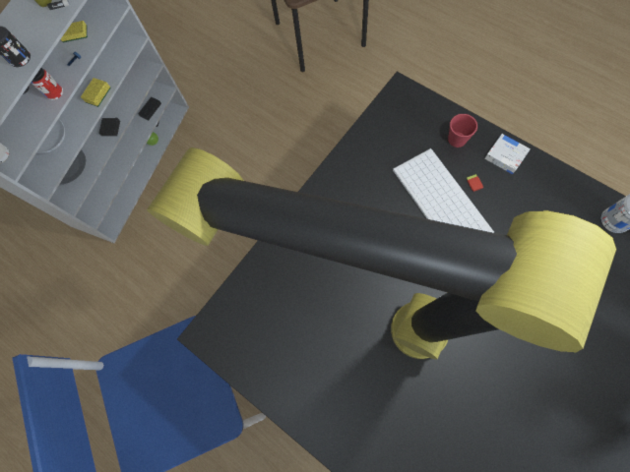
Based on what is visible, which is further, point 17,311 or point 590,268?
point 17,311

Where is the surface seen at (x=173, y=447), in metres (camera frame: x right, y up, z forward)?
(-0.463, -0.695, 1.395)

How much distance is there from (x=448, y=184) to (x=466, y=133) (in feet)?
0.58

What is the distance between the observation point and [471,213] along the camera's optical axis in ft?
3.86

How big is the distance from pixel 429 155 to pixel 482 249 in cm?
82.3

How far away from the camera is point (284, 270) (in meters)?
1.18

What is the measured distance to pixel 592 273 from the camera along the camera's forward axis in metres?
0.43

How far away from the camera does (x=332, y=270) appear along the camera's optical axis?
116.8cm

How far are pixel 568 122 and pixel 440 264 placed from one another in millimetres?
2153

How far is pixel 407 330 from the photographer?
0.97 m

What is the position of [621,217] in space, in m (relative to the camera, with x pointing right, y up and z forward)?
(0.780, 0.046, 1.083)

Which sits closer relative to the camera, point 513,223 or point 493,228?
point 513,223

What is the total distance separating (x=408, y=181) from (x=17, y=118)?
1445 millimetres

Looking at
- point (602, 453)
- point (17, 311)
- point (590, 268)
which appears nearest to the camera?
point (590, 268)

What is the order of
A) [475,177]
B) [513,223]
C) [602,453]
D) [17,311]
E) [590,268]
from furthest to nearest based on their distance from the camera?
[17,311]
[475,177]
[602,453]
[513,223]
[590,268]

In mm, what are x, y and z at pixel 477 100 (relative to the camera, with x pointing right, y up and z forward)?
(868, 721, 2267)

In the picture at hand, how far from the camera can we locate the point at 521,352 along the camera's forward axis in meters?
1.07

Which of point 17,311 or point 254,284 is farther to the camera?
point 17,311

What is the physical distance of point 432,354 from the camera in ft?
3.11

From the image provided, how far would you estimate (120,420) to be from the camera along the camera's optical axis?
1434mm

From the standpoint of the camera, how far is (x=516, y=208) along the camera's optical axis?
119.0 centimetres

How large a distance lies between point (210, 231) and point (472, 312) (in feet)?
1.33

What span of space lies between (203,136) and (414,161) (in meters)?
1.43
